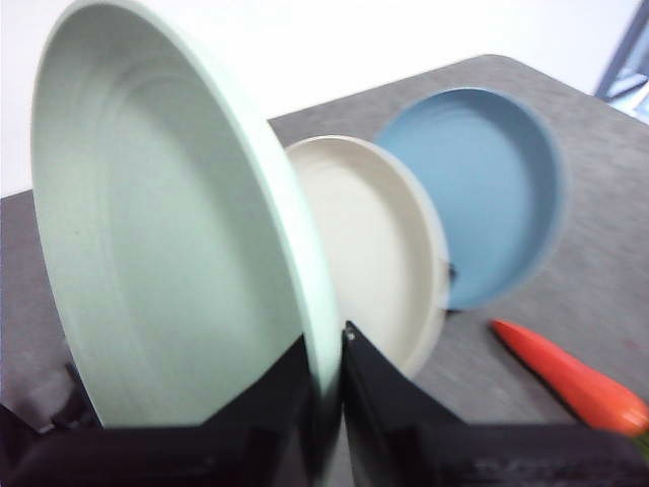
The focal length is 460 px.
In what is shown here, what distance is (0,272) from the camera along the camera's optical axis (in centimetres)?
45.3

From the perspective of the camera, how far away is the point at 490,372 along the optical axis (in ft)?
1.37

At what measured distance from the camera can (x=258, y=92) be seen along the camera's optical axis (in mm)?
659

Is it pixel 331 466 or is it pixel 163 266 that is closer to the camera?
pixel 331 466

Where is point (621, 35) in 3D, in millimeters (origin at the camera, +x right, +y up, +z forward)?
(814, 590, 1297)

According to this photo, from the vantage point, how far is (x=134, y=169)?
0.608ft

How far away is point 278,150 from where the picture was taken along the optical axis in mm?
101

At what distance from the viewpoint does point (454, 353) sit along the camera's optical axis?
1.404 feet

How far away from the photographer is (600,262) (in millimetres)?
529

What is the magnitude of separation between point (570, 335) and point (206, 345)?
0.39m

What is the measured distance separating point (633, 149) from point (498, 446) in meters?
0.81

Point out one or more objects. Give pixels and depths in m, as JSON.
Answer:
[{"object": "blue plate", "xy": [487, 183], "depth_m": 0.416}, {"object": "green plate", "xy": [173, 245], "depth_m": 0.184}, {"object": "cream plate", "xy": [375, 245], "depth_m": 0.333}]

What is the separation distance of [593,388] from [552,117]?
21.01 inches

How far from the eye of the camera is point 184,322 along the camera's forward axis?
0.633 feet

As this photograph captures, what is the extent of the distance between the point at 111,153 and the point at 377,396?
0.517 feet

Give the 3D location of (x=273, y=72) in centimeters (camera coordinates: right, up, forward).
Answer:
(-8.3, 24.3, 65.4)

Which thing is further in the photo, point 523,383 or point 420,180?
point 420,180

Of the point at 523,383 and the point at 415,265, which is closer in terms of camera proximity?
the point at 415,265
